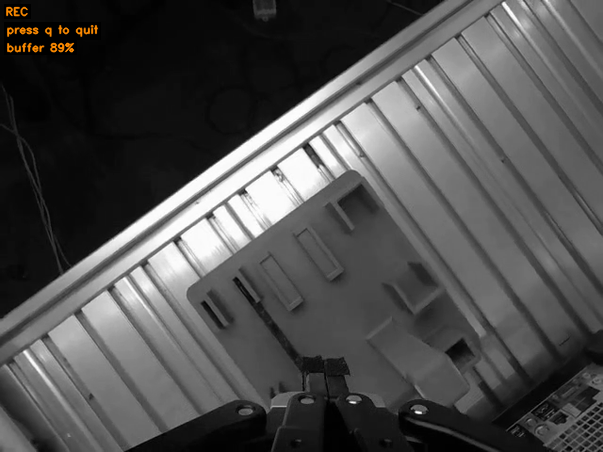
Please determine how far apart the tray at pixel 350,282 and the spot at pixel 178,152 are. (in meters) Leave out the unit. 0.982
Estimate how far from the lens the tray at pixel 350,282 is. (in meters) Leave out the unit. 0.364
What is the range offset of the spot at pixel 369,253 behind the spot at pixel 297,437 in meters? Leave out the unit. 0.274
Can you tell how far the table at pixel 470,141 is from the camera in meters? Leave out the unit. 0.383
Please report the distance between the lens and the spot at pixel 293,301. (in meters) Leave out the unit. 0.352
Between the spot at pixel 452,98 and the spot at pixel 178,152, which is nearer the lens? spot at pixel 452,98
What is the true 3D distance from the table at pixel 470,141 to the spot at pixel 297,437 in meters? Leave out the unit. 0.370
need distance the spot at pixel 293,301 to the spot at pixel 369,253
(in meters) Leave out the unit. 0.088
